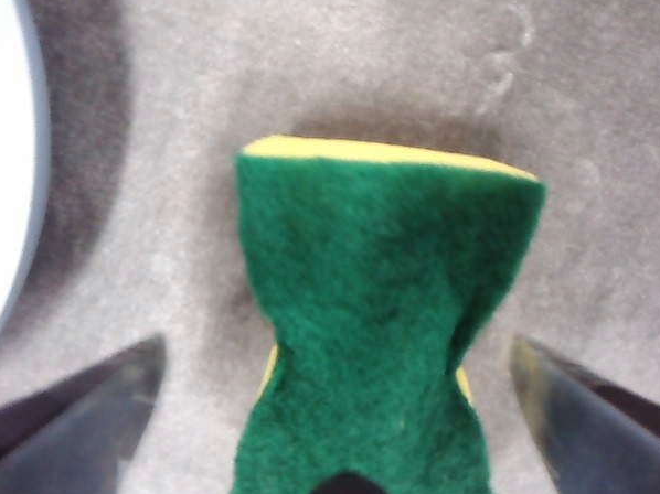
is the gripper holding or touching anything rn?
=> Doesn't look like it
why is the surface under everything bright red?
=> It isn't red, it's a mottled grey.
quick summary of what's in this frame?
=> A green and yellow sponge lies on a mottled grey surface between two blurry gripper fingers, with the edge of a round white object at the left.
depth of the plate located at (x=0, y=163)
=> 13.3 centimeters
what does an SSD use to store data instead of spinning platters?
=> Flash memory chips
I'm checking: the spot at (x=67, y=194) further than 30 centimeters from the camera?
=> nope
